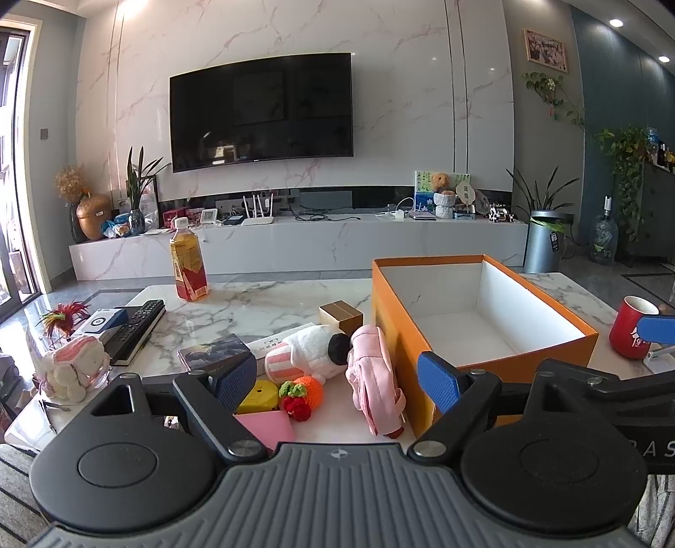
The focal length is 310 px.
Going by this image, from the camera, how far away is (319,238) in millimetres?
1886

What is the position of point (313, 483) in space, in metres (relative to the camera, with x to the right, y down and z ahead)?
(-0.005, 0.038, 0.049)

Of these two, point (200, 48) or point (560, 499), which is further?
point (200, 48)

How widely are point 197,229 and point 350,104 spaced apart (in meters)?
1.296

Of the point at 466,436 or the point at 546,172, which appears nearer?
the point at 466,436

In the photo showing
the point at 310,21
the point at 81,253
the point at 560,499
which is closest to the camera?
the point at 560,499

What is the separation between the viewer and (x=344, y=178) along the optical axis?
1.963 metres

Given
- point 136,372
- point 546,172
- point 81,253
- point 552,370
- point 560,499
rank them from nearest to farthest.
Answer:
point 560,499
point 552,370
point 136,372
point 546,172
point 81,253

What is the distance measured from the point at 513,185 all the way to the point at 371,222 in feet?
3.343

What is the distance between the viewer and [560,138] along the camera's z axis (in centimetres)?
160.7

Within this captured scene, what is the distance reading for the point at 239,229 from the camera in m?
1.943

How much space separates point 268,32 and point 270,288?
6.440 feet

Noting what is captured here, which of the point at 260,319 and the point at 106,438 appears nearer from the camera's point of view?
the point at 106,438

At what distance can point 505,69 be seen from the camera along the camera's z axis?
1506mm

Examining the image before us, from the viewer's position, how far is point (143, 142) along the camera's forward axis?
197.1cm

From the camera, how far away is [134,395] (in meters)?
0.073

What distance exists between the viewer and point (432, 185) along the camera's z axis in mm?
1894

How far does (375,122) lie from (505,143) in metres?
0.865

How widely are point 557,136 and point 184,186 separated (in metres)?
2.722

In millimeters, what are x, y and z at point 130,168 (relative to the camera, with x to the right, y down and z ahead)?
(-1590, -845, 1907)

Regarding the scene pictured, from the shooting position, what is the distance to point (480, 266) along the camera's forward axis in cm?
48.5

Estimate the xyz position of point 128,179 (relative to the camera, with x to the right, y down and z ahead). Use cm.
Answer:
(-161.1, -75.9, 192.2)

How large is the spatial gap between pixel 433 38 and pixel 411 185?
103.5cm
